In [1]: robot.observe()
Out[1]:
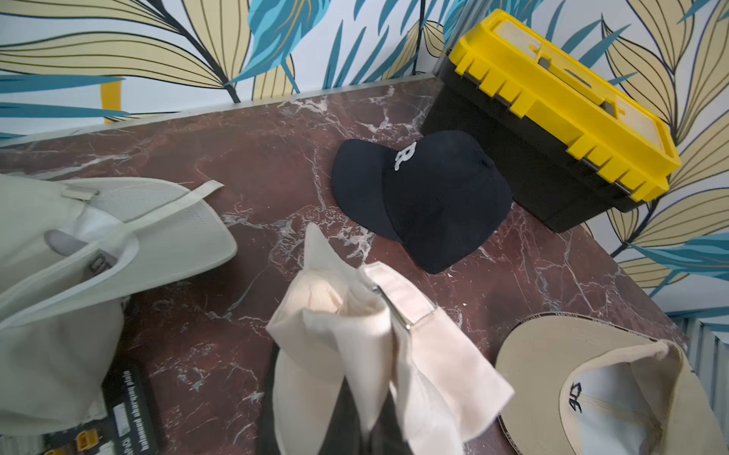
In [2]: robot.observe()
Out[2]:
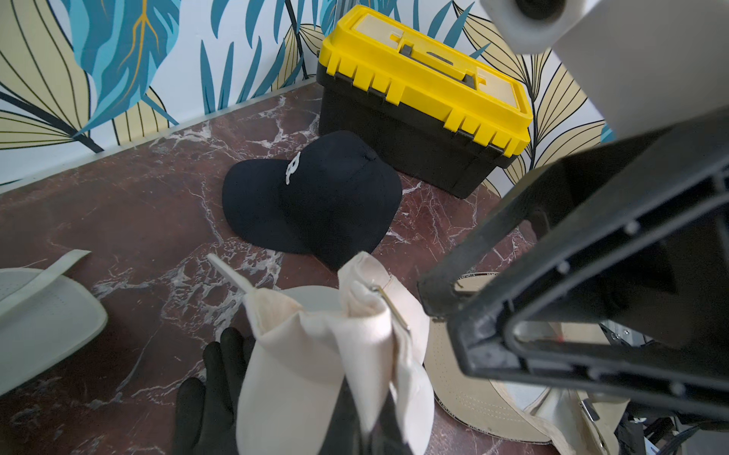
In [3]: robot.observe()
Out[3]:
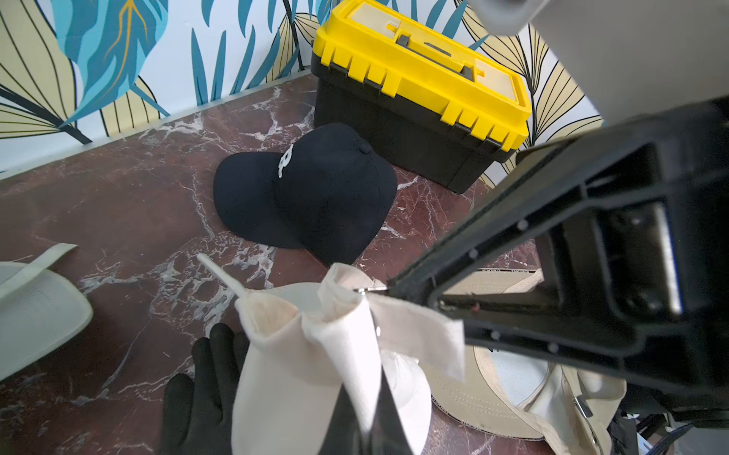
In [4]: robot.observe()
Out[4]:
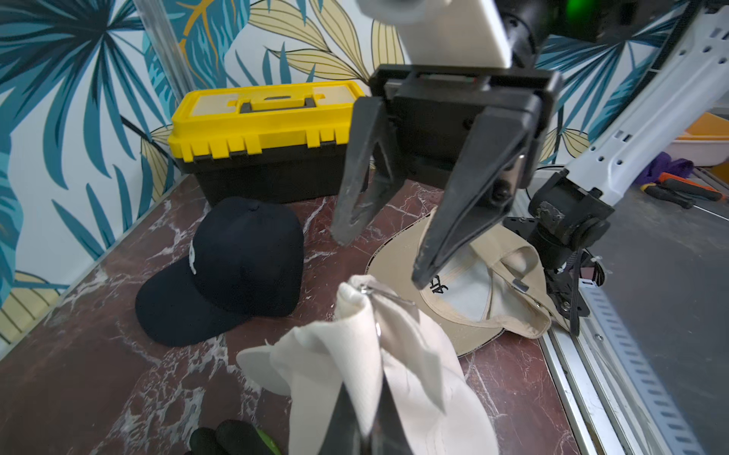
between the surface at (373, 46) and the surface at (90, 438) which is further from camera surface at (373, 46)
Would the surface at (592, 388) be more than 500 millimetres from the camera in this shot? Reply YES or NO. NO
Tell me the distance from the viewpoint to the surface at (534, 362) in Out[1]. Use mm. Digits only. 312
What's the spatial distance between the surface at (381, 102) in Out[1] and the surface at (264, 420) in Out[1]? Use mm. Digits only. 507
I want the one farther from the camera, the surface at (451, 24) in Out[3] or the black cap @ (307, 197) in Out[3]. surface at (451, 24) in Out[3]
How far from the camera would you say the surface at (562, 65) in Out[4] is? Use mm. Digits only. 537
